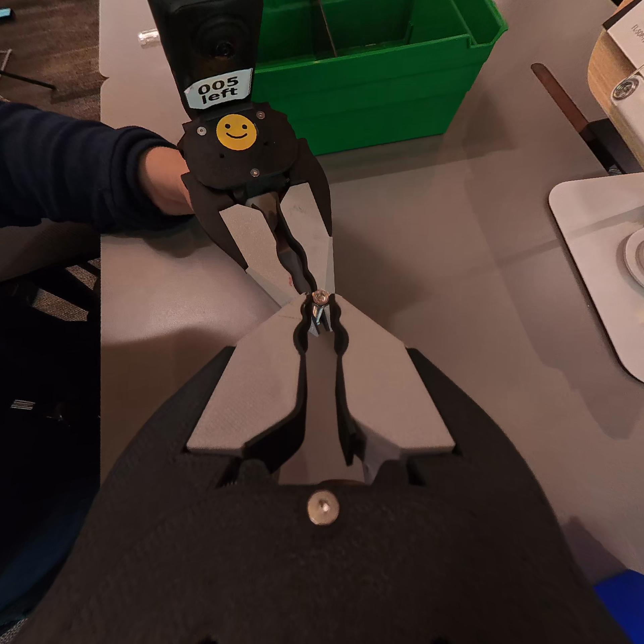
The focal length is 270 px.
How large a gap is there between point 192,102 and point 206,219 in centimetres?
6.8

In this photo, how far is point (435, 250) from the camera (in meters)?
0.287

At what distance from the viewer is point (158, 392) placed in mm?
252

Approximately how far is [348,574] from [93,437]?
395mm

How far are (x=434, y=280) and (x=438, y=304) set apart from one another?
0.088ft

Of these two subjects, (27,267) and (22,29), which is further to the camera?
(22,29)

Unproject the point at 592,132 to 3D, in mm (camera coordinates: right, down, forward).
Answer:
(330, -230, 329)

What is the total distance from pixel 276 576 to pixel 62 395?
379 mm

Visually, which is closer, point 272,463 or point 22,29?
point 272,463

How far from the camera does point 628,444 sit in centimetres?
22.6

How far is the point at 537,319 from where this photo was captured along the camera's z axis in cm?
26.1

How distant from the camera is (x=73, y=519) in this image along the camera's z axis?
295 millimetres

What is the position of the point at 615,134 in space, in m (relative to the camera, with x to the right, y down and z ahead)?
(0.356, -0.228, 0.328)

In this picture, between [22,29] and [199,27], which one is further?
[22,29]

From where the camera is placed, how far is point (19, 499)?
0.251 metres

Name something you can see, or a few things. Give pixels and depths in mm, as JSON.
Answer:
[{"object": "nut", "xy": [320, 298], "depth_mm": 145}, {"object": "green divided bin", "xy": [376, 69], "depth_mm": 244}]

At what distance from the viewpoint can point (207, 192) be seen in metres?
0.174

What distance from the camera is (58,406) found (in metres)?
0.289
